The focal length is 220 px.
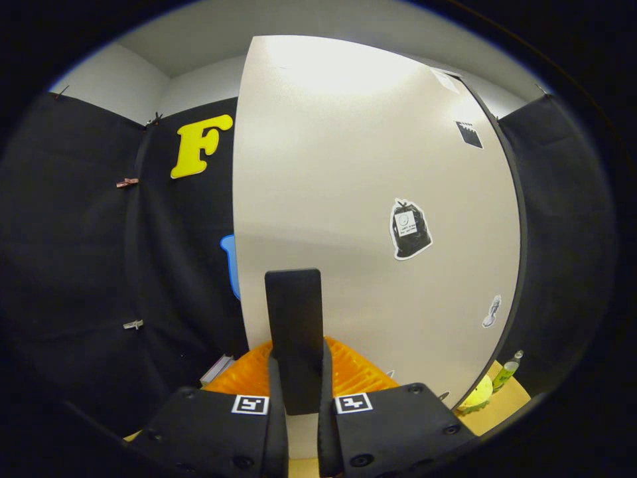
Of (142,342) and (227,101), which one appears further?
(227,101)

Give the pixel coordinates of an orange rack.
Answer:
[353, 372]

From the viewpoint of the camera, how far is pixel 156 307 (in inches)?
28.68

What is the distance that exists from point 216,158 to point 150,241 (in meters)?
0.510

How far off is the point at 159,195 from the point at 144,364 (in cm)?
88.5

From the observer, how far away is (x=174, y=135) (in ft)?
2.567

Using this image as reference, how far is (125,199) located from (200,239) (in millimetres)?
461

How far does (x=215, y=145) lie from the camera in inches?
30.61

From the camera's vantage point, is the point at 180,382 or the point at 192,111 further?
the point at 192,111

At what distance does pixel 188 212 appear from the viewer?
776mm

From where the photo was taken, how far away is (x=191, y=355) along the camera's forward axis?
73.6cm

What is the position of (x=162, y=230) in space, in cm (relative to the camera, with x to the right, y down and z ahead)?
(-65.9, -4.8, 75.3)

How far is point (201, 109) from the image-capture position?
2.596 feet

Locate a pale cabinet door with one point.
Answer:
(350, 200)

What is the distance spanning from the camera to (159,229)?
29.58 inches

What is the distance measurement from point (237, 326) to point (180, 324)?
11.33 inches

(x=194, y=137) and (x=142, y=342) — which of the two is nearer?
(x=142, y=342)

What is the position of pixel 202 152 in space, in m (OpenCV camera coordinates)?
(-0.493, -0.441, 0.781)

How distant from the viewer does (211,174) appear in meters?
0.782
